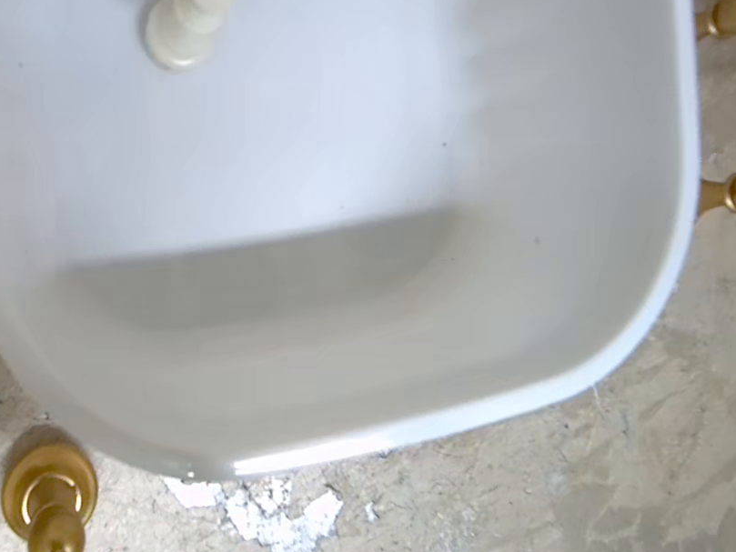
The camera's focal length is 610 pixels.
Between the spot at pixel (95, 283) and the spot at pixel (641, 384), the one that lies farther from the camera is the spot at pixel (641, 384).
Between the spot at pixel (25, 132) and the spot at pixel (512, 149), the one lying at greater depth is the spot at pixel (512, 149).
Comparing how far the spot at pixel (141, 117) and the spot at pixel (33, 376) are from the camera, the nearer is the spot at pixel (33, 376).
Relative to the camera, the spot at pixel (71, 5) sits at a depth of 6 inches.
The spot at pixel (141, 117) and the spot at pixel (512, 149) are 4 inches apart.
